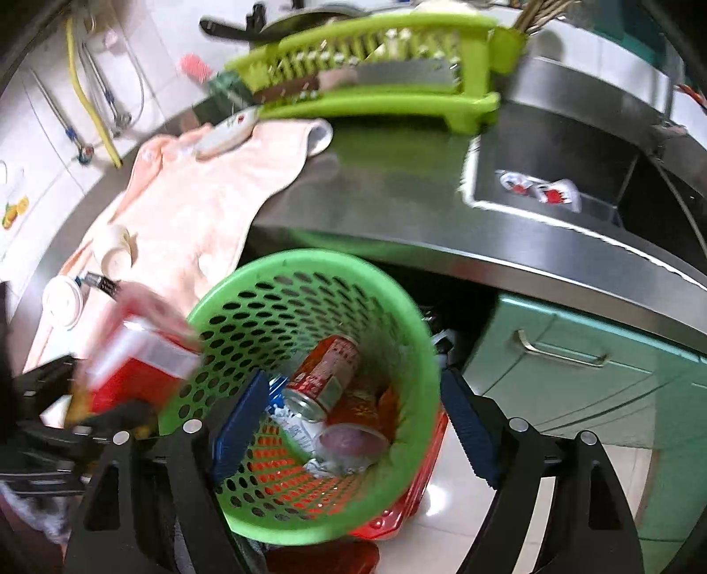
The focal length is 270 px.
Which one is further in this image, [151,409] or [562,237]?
[562,237]

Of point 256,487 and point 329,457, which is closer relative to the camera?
point 256,487

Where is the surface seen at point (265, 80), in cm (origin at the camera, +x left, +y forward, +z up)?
(13.9, 31.2, 35.2)

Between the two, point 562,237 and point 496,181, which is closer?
point 562,237

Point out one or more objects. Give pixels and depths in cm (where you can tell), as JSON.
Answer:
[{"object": "steel counter", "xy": [398, 212], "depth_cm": 23.8}, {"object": "tipped paper cup", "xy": [114, 247]}, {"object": "peach towel", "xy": [195, 221], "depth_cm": 30.0}, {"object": "white plastic lid", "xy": [62, 303]}, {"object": "red Coke can", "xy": [325, 375], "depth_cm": 30.9}, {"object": "lime dish rack", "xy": [367, 58]}]

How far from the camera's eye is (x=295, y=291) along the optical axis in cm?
30.4

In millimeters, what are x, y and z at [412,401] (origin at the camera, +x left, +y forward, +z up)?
(-45, 191, -76)

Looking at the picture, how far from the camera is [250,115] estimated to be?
1.583 feet

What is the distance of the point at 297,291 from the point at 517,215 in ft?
0.79

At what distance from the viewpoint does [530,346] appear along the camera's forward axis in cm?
23.7

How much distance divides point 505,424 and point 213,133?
0.71 metres

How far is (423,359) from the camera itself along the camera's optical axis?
18.9 centimetres

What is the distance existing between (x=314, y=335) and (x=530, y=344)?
278mm

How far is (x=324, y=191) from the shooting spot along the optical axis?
0.28 metres

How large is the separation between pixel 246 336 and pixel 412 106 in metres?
0.36

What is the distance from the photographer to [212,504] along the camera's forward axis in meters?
0.04

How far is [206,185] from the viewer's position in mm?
351

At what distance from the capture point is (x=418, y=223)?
0.741 feet
